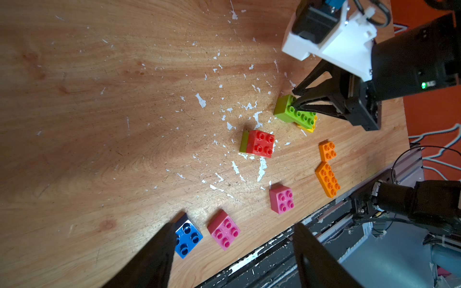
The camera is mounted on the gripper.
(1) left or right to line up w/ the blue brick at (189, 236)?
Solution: left
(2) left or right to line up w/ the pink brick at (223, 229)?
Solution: left
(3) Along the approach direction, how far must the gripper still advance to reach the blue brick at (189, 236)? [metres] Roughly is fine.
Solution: ~0.06 metres
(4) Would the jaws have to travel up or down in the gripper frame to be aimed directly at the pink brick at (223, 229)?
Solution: down
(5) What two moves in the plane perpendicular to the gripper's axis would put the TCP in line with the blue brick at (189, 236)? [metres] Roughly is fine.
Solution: left by 0.05 metres / down by 0.10 metres
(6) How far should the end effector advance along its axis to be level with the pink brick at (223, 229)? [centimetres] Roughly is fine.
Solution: ~8 centimetres
